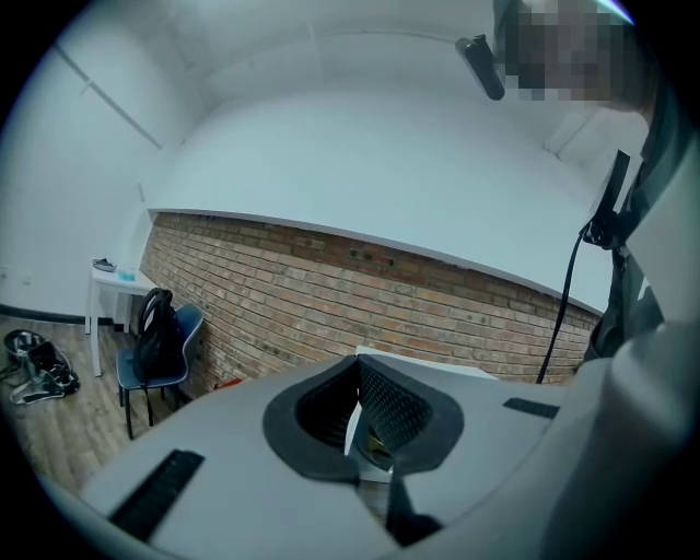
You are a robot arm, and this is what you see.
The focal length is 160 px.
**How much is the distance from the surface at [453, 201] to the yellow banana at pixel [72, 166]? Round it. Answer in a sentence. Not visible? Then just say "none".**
none

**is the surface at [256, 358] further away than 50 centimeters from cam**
Yes.

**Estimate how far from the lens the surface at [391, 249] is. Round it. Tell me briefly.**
82 centimeters, roughly.

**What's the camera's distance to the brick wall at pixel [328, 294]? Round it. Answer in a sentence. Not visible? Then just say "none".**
It's roughly 80 centimeters from the lens.

